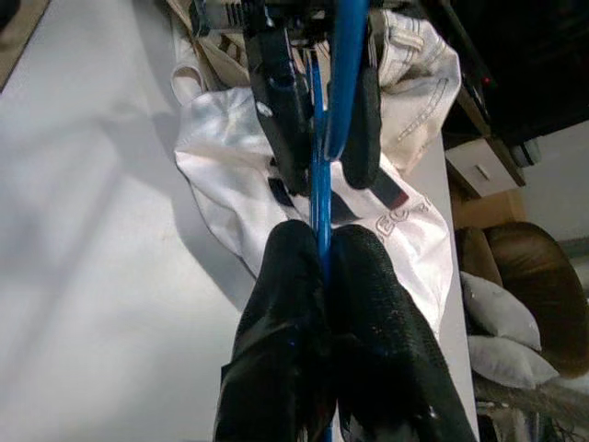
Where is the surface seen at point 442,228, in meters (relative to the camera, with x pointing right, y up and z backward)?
(0.155, -0.014, -0.383)

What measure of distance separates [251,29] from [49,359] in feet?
0.66

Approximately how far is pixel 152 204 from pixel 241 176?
0.07 meters

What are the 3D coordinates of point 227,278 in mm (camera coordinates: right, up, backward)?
(-52, -51, -306)

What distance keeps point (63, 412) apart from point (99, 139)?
170 millimetres

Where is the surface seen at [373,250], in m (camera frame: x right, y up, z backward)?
(0.017, -0.007, -0.079)

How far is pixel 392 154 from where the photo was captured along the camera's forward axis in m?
0.38

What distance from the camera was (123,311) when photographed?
24.0 centimetres

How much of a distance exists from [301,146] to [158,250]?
0.545 ft

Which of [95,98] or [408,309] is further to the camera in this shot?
[95,98]

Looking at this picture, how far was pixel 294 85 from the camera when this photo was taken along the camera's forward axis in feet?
0.47

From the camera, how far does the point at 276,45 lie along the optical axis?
14.6 centimetres

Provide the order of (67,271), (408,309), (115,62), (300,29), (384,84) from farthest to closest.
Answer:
1. (384,84)
2. (115,62)
3. (67,271)
4. (300,29)
5. (408,309)

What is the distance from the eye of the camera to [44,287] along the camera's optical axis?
0.698 ft

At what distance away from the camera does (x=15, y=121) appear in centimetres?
22.7

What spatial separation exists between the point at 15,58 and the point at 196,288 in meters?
0.19

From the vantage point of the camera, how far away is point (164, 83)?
0.31m

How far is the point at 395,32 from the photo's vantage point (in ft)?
1.07

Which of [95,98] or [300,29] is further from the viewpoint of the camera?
[95,98]

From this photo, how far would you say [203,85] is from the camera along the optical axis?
1.079ft

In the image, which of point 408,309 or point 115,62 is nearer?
point 408,309

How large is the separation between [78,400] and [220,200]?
0.502ft

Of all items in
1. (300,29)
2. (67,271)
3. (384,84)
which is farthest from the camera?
(384,84)
